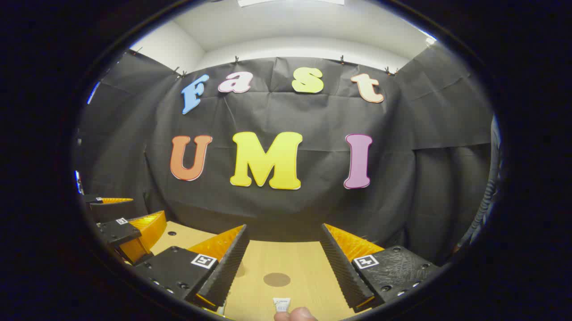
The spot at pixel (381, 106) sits seventy centimetres from the camera.
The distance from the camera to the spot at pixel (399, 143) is sixty-seven centimetres.
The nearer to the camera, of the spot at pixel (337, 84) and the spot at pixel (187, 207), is the spot at pixel (187, 207).
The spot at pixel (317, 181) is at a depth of sixty-five centimetres.
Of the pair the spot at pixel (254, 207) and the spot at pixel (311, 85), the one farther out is the spot at pixel (311, 85).
